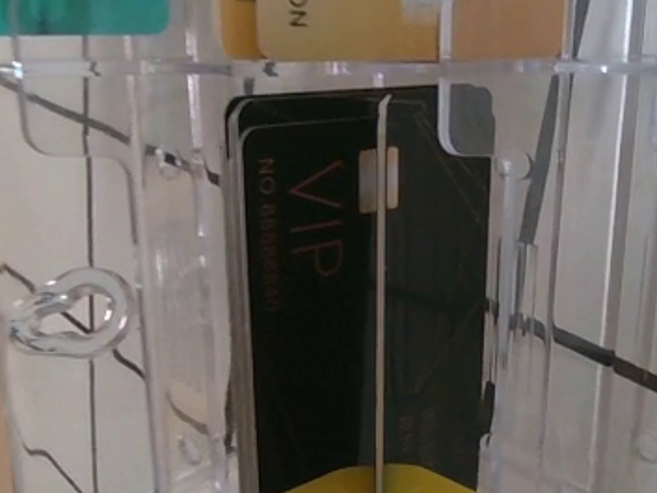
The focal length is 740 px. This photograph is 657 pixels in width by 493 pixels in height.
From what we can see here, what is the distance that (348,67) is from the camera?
11.5 cm

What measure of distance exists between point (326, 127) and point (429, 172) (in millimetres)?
19

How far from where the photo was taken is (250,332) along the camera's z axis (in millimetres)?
118

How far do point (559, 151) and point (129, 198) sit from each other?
0.608ft

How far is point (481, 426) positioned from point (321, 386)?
1.52 inches

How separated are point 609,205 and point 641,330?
2.7 cm

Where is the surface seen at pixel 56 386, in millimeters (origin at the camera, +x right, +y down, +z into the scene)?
(-137, 71, 380)

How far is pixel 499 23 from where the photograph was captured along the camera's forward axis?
0.121 meters

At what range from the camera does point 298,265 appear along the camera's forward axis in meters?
0.120

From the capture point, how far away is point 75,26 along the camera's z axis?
12.5 cm

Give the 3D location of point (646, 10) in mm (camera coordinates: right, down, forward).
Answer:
(61, -45, 136)

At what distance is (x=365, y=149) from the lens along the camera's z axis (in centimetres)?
12.1

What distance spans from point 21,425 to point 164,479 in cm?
15.3

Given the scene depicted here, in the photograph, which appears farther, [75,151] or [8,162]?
[8,162]

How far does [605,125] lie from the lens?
145 millimetres

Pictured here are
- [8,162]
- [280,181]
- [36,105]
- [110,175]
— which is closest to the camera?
[280,181]

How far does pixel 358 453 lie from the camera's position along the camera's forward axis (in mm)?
133

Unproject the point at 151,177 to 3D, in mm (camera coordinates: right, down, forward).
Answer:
(-65, -25, 275)

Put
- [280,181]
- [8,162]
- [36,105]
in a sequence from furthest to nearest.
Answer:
[8,162], [36,105], [280,181]

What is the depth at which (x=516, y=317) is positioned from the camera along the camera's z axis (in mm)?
168

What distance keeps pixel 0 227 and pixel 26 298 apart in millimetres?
40

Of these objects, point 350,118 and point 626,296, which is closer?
point 350,118

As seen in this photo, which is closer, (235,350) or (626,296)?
(235,350)
